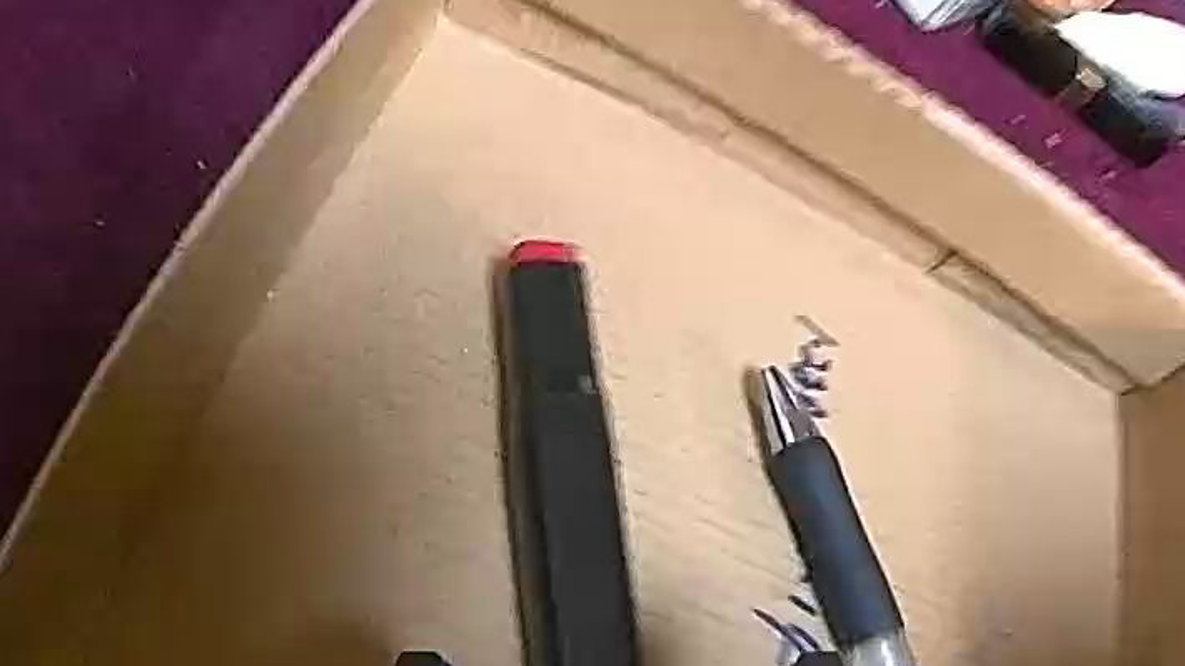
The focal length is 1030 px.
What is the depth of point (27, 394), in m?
0.142
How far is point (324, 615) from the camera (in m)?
0.146
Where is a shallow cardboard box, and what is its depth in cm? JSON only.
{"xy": [271, 503], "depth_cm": 15.0}
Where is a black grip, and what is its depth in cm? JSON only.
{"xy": [808, 481], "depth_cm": 18.3}
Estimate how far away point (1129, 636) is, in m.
0.213
